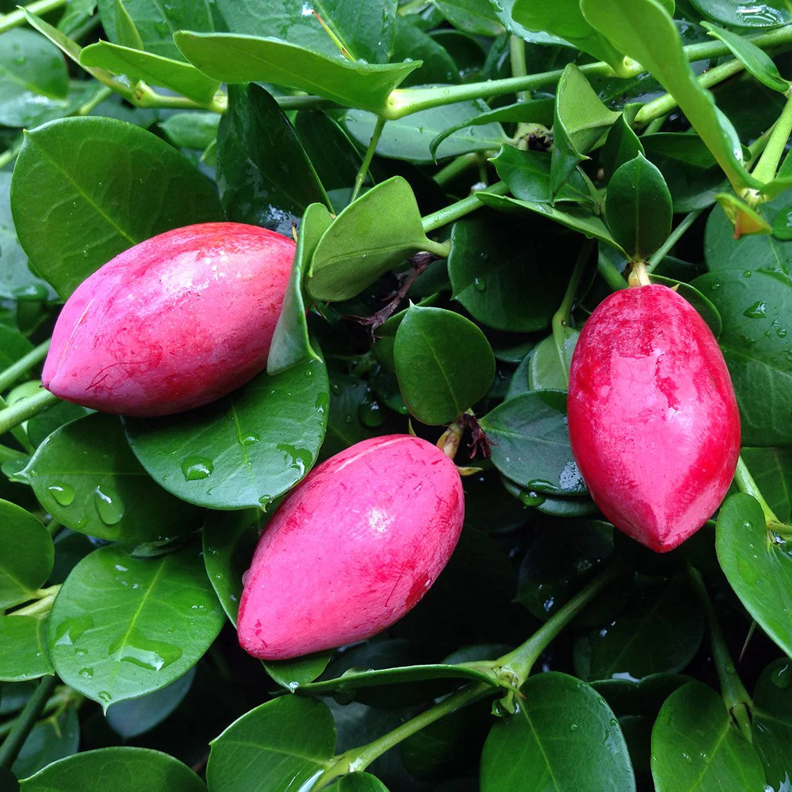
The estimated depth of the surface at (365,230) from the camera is 23.6 centimeters.
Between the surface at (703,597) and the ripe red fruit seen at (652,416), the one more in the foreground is the ripe red fruit seen at (652,416).
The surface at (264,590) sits 23.5 centimeters from the camera.
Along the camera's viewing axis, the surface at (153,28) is 29.8 centimeters out.
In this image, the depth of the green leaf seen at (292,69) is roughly 23.8 centimeters.
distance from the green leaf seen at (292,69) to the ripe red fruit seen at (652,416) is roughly 9.4 centimeters
